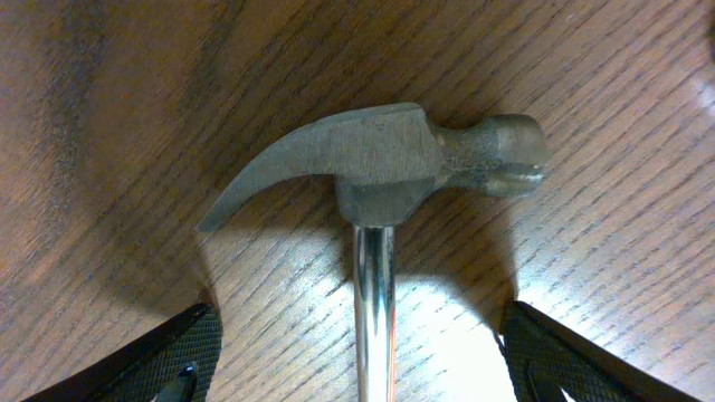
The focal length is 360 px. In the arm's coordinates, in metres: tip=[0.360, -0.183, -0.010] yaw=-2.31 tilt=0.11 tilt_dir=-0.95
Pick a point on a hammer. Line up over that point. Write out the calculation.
Hammer: pixel (393, 156)
Where the gripper would land: (353, 332)
Offset right in the picture ≈ 0.008 m
Offset up in the picture ≈ 0.048 m
Picture right, in the arm's axes = (cos(yaw), sin(yaw)) = (cos(-2.31), sin(-2.31)) = (-0.674, -0.739)
Picture up, in the arm's axes = (-sin(yaw), cos(yaw)) = (0.739, -0.674)
Move = offset right × picture right + offset up × picture up = 0.008 × (-0.674, -0.739) + 0.048 × (0.739, -0.674) = (0.030, -0.038) m
Target = tip + move = (0.360, -0.183) + (0.030, -0.038) = (0.390, -0.221) m
Length of the move = √(0.030² + (-0.038)²) = 0.048 m
Lined up before the move (within 0.02 m)? 0.048 ≥ 0.02, so no
